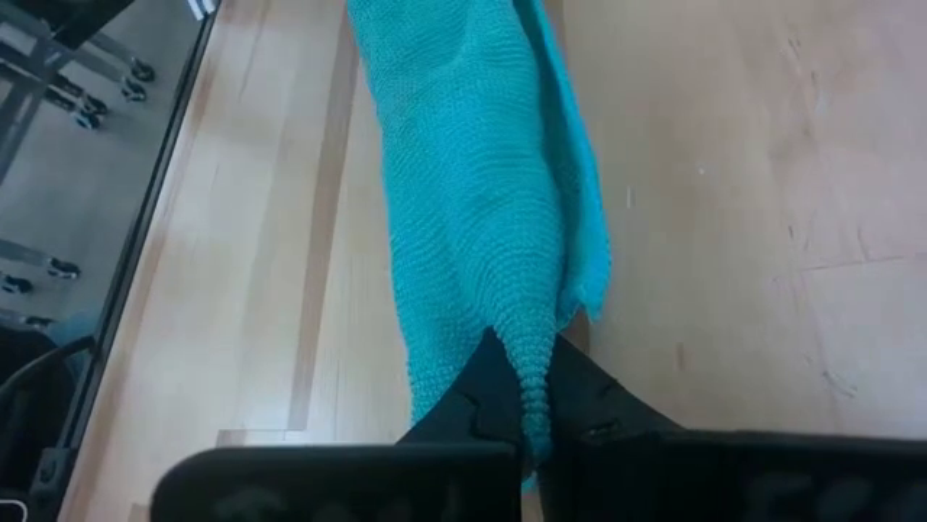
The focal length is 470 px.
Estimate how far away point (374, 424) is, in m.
0.141
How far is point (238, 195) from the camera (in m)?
0.210
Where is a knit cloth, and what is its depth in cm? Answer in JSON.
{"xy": [485, 190], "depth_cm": 11.5}
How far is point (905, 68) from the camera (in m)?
0.111
